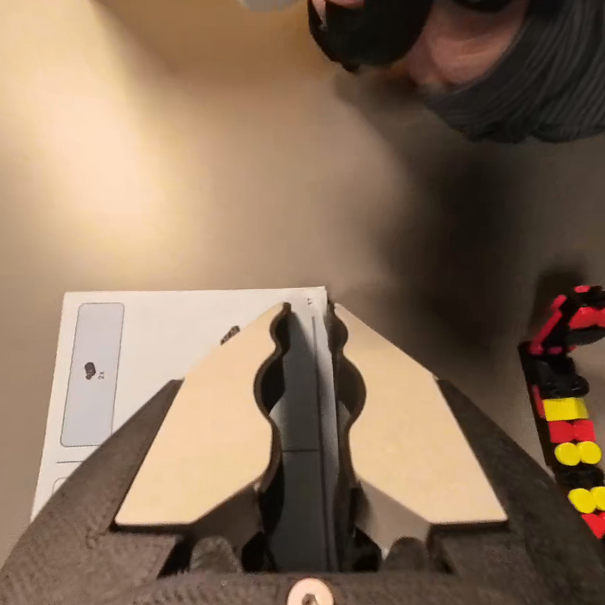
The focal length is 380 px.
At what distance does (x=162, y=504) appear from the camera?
0.208ft

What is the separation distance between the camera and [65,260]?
0.528 ft

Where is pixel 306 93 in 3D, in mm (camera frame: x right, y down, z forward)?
(4, -102, 203)

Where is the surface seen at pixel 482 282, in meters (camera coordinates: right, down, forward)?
(0.080, -0.007, 0.166)

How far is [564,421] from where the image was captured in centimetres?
13.3

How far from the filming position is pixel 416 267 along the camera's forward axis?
0.167m

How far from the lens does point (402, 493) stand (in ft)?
0.210

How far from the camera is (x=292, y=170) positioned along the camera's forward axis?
0.184 metres

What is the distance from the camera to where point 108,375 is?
0.465 ft

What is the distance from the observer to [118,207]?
17.2 centimetres

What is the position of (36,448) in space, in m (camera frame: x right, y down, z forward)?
(-0.093, 0.052, 0.131)

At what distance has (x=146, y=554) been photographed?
0.056 meters
